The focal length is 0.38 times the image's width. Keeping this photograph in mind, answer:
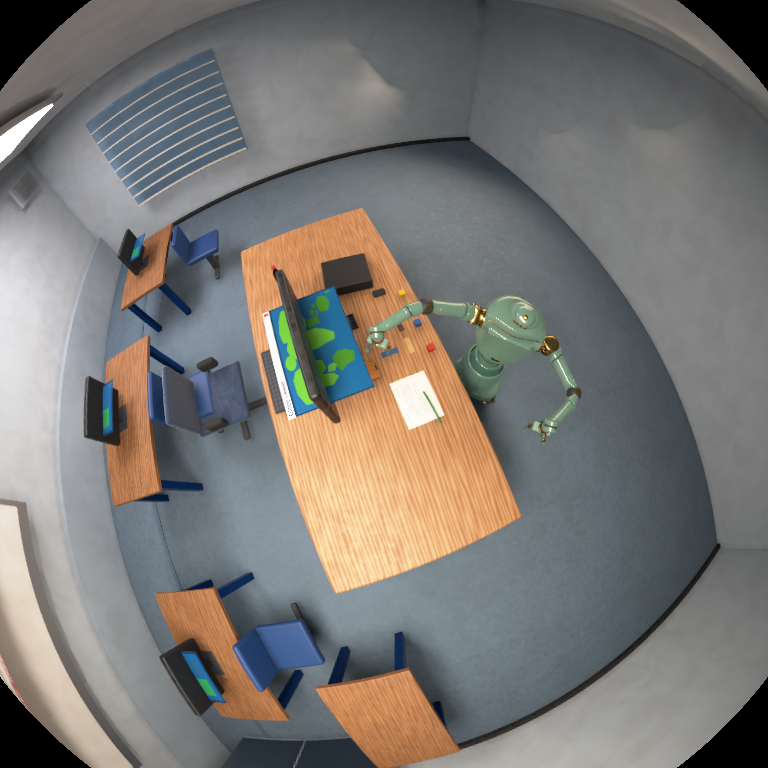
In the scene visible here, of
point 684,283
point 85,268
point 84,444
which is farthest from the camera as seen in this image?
point 85,268

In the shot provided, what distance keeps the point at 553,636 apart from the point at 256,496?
324.2 cm

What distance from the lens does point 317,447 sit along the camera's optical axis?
1.733m

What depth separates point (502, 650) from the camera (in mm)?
1754

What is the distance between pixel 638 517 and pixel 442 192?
16.185 ft

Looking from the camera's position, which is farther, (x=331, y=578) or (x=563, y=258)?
(x=563, y=258)

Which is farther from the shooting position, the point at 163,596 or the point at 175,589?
the point at 175,589

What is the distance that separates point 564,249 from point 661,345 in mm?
1903

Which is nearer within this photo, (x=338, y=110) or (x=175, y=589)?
(x=175, y=589)

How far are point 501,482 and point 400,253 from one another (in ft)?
8.852

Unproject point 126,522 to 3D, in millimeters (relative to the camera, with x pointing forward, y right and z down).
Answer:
(2198, -3041, 1636)

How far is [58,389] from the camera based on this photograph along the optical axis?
1.982 metres

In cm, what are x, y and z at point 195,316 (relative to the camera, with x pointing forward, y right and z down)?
(303.0, -234.2, -83.9)

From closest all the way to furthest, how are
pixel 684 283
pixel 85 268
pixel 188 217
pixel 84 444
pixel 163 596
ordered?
pixel 163 596, pixel 684 283, pixel 84 444, pixel 85 268, pixel 188 217

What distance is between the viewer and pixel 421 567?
2111 millimetres

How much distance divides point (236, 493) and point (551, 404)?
3.139 metres

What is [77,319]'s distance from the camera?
2.418 m

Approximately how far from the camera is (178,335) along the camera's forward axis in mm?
2955

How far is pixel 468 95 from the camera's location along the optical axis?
3.361m

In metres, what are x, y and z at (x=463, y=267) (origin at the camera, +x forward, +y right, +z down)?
(3.091, 0.917, -1.343)

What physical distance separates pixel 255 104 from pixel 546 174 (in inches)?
181.39

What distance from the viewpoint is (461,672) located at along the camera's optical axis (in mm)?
1698

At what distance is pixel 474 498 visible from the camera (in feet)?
5.241
